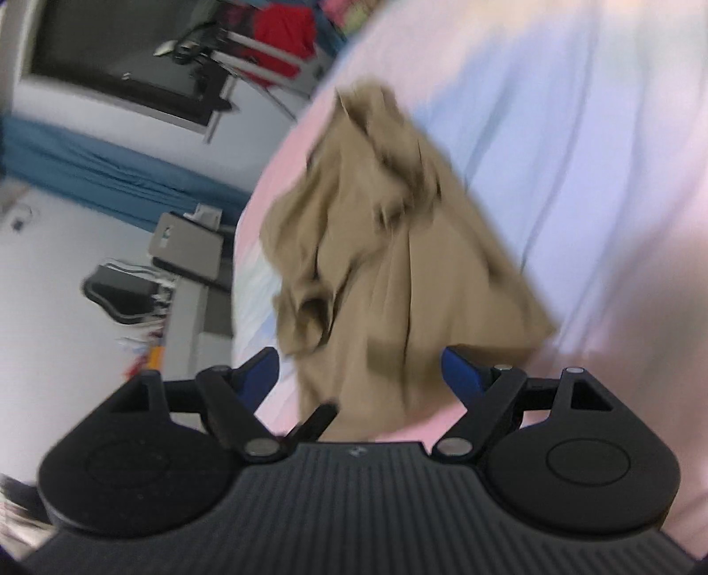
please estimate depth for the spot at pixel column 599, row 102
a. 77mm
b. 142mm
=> b.
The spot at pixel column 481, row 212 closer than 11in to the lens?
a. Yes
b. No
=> a.
